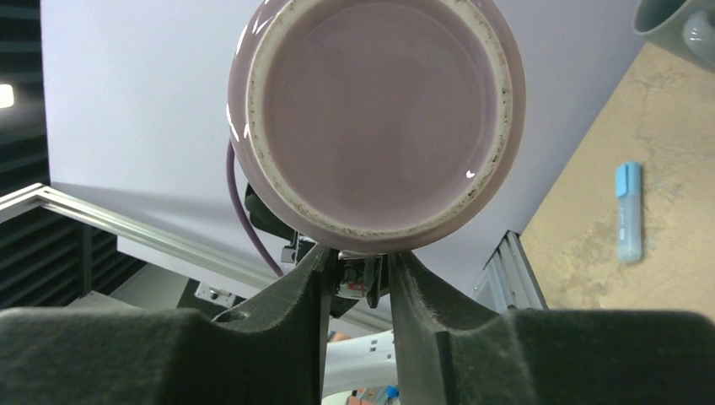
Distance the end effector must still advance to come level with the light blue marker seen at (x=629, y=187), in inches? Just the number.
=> 7.1
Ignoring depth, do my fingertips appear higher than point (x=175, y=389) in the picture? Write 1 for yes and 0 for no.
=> 1
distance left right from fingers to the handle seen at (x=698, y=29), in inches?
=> 10.5 to the right
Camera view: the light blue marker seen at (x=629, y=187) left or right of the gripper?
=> right
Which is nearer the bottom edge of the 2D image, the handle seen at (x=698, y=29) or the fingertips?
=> the fingertips
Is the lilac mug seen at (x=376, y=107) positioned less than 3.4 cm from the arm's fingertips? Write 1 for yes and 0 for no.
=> 0
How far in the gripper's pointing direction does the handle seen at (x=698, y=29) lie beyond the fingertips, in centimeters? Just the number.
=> 20.9
